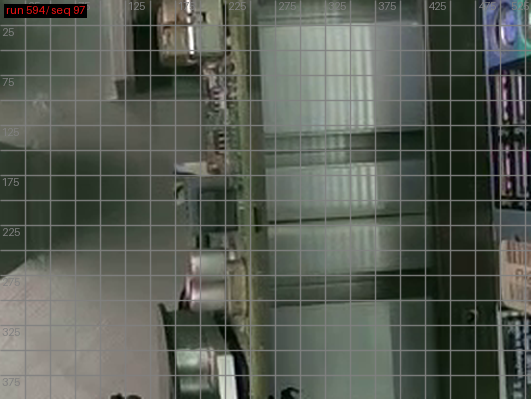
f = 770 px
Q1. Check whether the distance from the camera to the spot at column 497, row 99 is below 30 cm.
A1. Yes

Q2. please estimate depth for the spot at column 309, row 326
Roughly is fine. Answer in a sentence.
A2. The distance from the camera to the spot at column 309, row 326 comes out to 22 cm.

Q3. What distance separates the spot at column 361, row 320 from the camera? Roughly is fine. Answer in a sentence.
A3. Relative to the camera, the spot at column 361, row 320 sits at a depth of 22 cm.

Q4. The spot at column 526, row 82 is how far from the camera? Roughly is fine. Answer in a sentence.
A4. From the viewpoint of this photo, the spot at column 526, row 82 is 19 cm away.

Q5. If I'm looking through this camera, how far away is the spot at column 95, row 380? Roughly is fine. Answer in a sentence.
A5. The spot at column 95, row 380 appears at a camera distance of 21 cm.

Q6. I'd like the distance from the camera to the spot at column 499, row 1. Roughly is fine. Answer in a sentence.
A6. The distance between the lens and the spot at column 499, row 1 is 20 cm.

